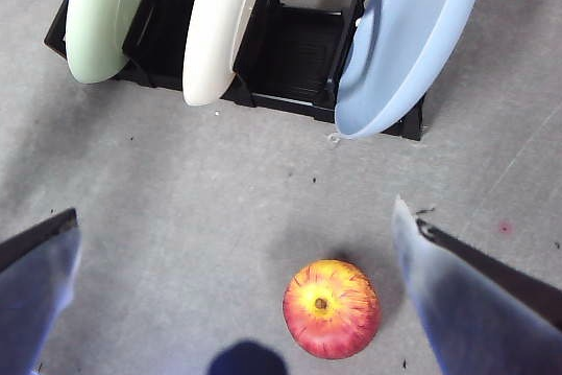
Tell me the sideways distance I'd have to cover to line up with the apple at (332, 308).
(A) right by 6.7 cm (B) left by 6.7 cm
A
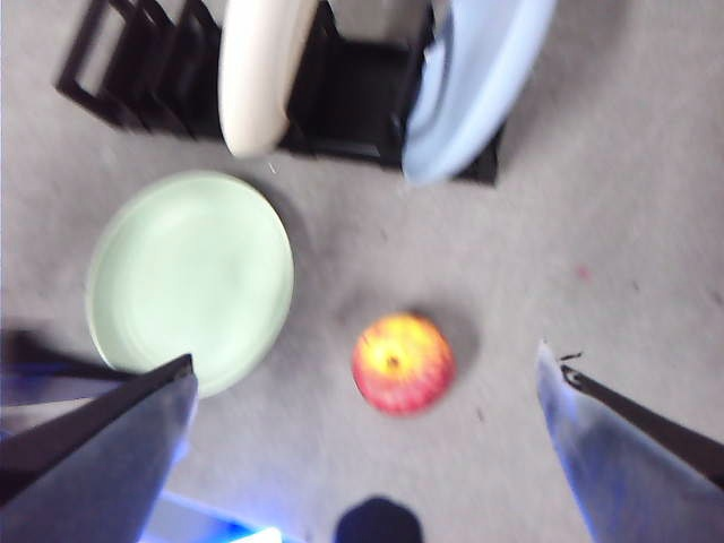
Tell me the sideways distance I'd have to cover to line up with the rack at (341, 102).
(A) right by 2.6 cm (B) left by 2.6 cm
B
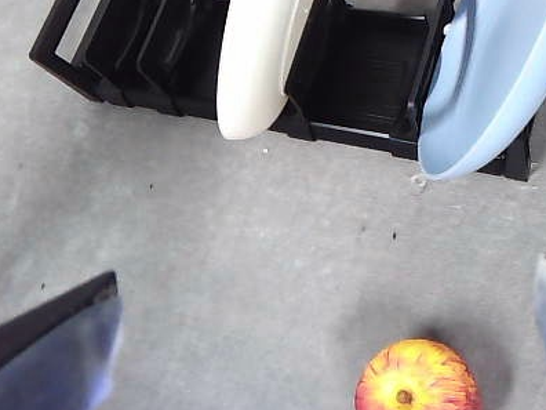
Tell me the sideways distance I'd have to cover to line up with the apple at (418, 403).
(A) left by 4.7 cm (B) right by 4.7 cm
B
